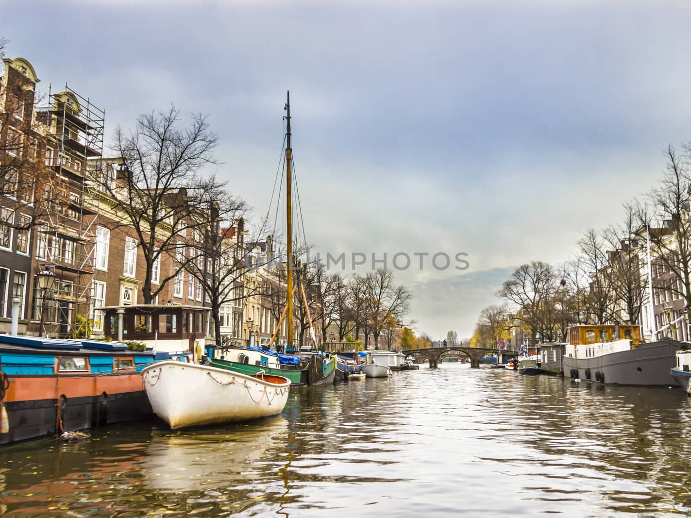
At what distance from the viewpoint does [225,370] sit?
17.3m

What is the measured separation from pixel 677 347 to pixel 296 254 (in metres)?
28.8

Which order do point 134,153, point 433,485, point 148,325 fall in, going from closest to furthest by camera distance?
point 433,485 < point 148,325 < point 134,153

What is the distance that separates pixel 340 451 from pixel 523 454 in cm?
412

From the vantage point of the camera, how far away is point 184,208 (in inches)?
1210

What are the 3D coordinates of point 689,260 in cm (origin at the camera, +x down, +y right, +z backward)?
(10, 2408, -4116)

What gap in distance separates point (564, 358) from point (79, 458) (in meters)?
53.3

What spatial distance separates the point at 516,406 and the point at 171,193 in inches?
917

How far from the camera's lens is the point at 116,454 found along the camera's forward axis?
13.2 meters

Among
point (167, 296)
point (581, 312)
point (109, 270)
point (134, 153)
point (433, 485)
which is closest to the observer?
point (433, 485)

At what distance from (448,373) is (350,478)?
232ft

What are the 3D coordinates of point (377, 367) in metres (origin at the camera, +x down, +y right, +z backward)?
(11.23, 3.31, -61.27)

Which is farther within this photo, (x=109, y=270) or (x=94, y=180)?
(x=109, y=270)

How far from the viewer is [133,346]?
20.7 metres

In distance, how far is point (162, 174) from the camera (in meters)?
31.3

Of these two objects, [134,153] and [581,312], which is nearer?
[134,153]

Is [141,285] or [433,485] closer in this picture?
[433,485]

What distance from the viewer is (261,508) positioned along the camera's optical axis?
28.1 ft

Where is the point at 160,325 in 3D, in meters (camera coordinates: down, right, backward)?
(2.83, -7.79, -25.21)

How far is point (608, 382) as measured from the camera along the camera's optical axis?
43.0 m

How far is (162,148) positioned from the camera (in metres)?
31.1

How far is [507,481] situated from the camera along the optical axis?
34.1 feet

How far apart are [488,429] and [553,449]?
4.04 meters
